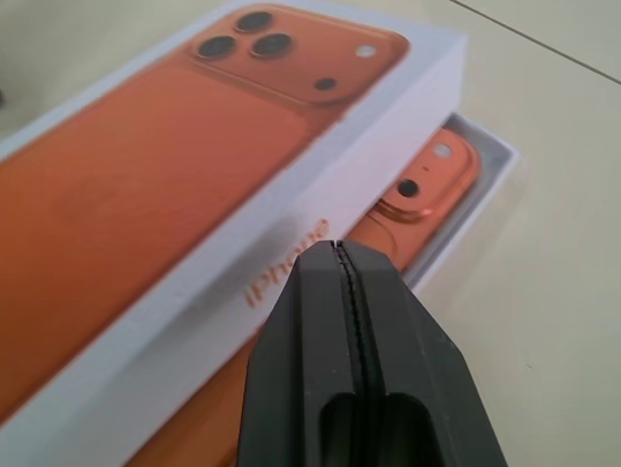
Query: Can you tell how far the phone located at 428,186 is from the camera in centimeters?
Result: approximately 14.7 cm
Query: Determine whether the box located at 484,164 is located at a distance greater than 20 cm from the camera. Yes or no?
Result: no
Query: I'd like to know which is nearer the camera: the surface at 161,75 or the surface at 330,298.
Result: the surface at 330,298
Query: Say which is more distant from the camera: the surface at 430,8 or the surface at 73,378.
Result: the surface at 430,8
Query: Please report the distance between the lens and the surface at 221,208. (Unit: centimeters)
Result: approximately 10.8 cm
